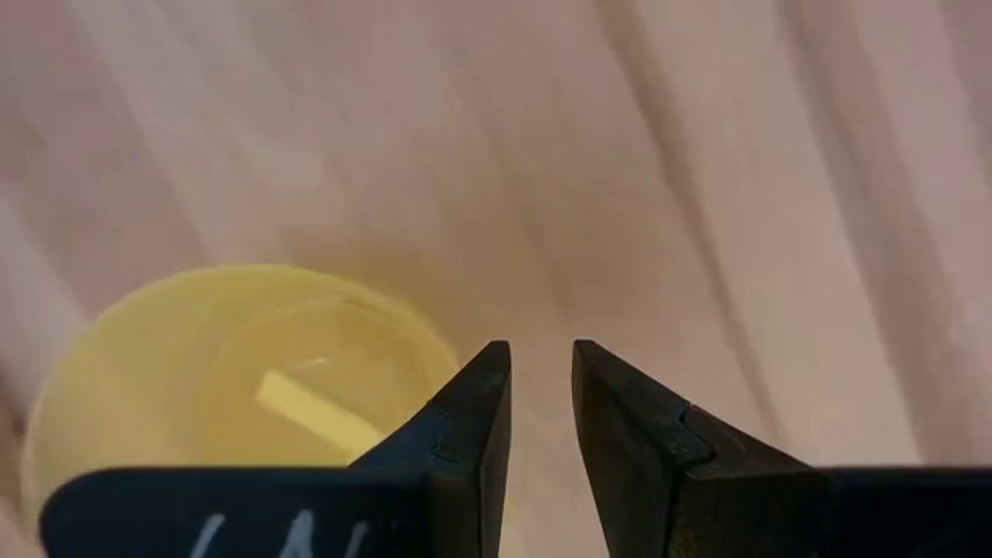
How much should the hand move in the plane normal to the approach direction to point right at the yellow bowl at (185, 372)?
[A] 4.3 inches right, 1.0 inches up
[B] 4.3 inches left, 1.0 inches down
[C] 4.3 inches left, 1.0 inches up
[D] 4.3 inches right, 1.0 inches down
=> B
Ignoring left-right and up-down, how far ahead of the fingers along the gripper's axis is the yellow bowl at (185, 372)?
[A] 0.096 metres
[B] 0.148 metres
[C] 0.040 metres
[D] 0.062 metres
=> C
